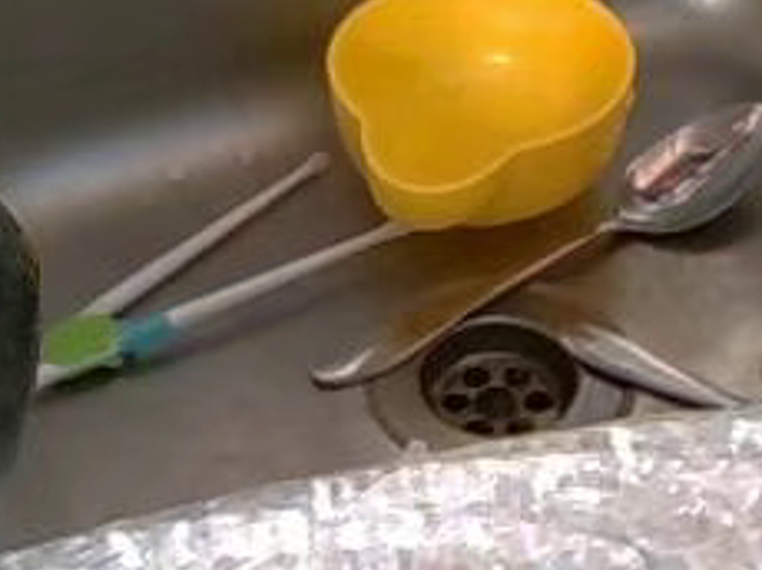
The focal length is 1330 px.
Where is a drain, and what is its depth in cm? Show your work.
Pixel: (498, 379)
Opposite edges: (374, 400), (576, 361)
Apparent span = sqrt((576 - 374)^2 + (400 - 361)^2) = 206 px
True span: about 6.8 cm
Depth = focal length * true span / apparent span = 1330 * 6.8 / 206 = 43.9 cm
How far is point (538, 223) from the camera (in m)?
0.48
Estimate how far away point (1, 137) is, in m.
0.47
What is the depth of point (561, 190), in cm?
45.7
